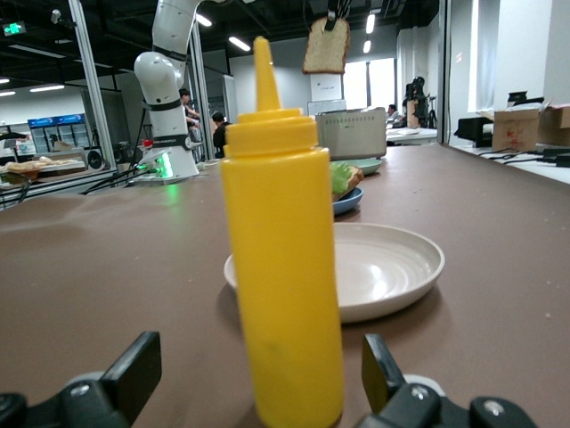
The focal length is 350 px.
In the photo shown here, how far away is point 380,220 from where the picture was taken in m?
0.511

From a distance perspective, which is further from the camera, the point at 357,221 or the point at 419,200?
the point at 419,200

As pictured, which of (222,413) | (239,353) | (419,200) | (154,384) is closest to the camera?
(154,384)

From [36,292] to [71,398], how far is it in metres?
0.332

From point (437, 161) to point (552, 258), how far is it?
78.1 cm

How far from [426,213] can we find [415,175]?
14.62 inches

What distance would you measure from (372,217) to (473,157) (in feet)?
2.399

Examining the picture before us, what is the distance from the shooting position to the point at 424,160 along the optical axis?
1.088 m

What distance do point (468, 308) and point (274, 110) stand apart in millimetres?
223

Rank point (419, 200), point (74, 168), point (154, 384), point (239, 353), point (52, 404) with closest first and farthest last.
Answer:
point (52, 404)
point (154, 384)
point (239, 353)
point (419, 200)
point (74, 168)

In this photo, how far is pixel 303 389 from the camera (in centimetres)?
15.9

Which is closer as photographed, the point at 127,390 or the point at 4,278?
the point at 127,390

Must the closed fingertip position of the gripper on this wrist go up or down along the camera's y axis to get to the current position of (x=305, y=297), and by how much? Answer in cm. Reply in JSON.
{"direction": "up", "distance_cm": 2.5}

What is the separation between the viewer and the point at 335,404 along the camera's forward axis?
0.170 meters

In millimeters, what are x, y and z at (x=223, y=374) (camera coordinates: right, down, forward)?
(-41, 100, 217)

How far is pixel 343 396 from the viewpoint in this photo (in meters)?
0.179

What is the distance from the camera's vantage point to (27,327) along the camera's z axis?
0.293 meters

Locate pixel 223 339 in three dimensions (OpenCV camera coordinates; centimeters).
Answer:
(-4.7, 9.1, 25.3)

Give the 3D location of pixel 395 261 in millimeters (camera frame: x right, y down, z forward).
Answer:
(106, 45, 338)

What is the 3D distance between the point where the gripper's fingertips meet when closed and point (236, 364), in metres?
0.074

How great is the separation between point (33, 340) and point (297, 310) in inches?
9.84

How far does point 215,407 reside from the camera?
0.623 ft

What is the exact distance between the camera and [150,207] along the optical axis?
75.7 cm

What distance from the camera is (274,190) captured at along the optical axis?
13.1 centimetres

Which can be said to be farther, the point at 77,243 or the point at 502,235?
the point at 77,243

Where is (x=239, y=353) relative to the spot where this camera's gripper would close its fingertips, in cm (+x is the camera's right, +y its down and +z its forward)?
(-2.2, 3.5, 7.1)

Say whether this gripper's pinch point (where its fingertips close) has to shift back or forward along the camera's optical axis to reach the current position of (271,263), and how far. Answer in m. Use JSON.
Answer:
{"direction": "back", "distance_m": 0.022}
